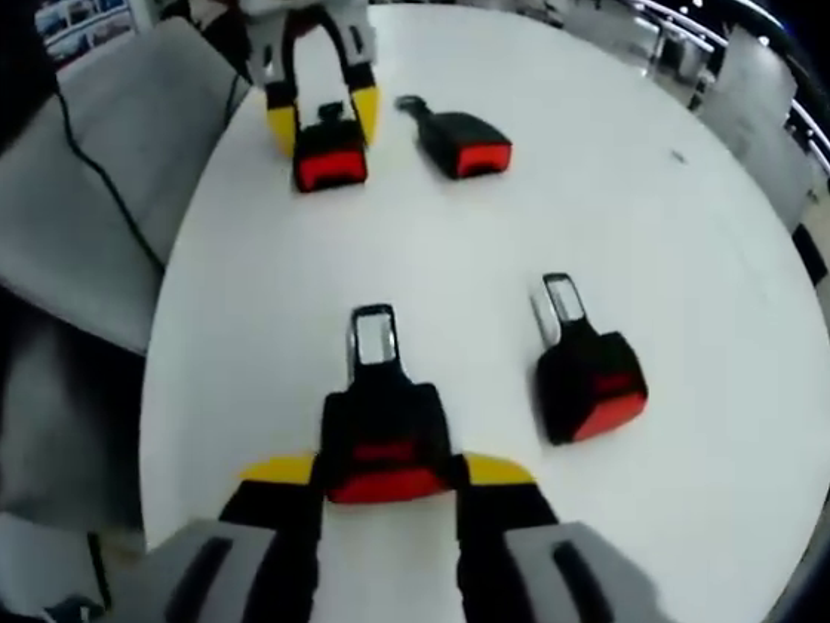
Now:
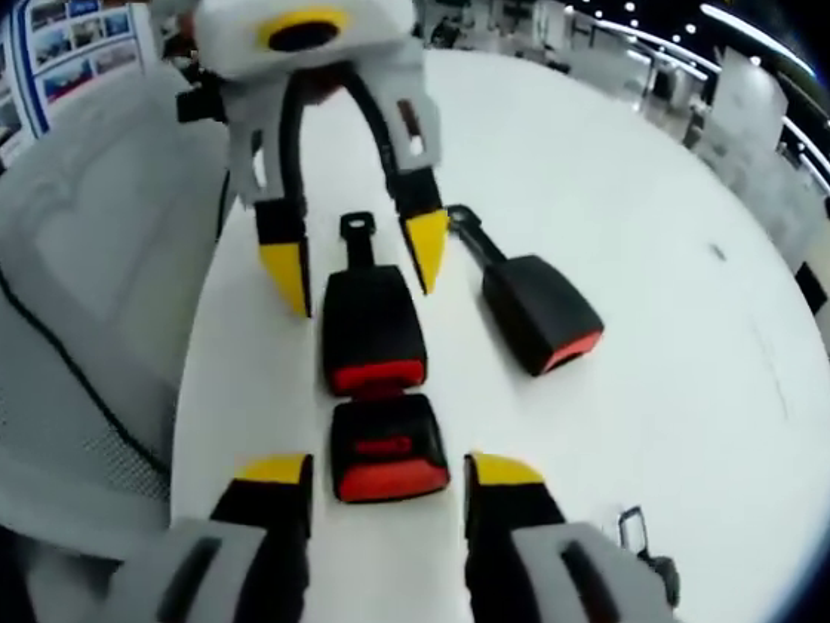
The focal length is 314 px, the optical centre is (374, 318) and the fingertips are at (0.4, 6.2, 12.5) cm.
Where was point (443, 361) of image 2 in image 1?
[385, 183]
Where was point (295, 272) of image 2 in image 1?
[291, 127]
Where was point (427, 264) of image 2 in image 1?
[366, 118]
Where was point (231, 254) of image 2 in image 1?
[240, 128]
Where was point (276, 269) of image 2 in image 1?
[277, 126]
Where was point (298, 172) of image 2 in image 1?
[293, 72]
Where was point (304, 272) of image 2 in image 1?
[296, 127]
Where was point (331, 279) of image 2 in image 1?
[308, 128]
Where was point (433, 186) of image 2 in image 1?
[369, 73]
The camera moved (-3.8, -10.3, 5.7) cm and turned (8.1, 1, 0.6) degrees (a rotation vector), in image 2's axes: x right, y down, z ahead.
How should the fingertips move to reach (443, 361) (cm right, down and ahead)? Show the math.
In image 1: (385, 183)
Lens distortion: too large to triangulate
Estimated depth ≈ 18.0 cm
Right of the camera = (x − centre x) × depth / focal length = (443 − 374) × 18.0 / 314 = 4.0 cm
Down from the camera = (y − centre y) × depth / focal length = (361 − 318) × 18.0 / 314 = 2.5 cm
Offset = (right, down, depth) − fingertips = (4.0, 2.5, 18.0) − (0.4, 6.2, 12.5) = (3.6, -3.7, 5.5) cm
Would closing now pinch that exact spot? no
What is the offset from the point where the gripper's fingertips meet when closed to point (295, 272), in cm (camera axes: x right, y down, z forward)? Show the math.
In image 1: (291, 127)
Lens distortion: too large to triangulate
Estimated depth ≈ 15.5 cm
Right of the camera = (x − centre x) × depth / focal length = (295 − 374) × 15.5 / 314 = -3.9 cm
Down from the camera = (y − centre y) × depth / focal length = (272 − 318) × 15.5 / 314 = -2.3 cm
Offset = (right, down, depth) − fingertips = (-3.9, -2.3, 15.5) − (0.4, 6.2, 12.5) = (-4.3, -8.5, 3.0) cm
Would closing now pinch that exact spot? no
